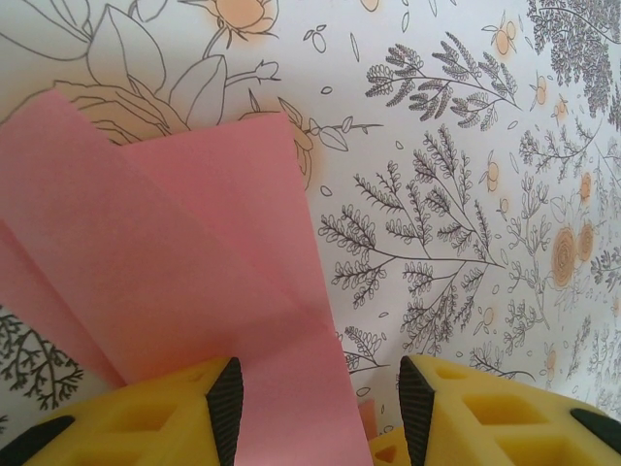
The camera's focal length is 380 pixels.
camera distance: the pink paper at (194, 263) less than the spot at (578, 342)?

yes

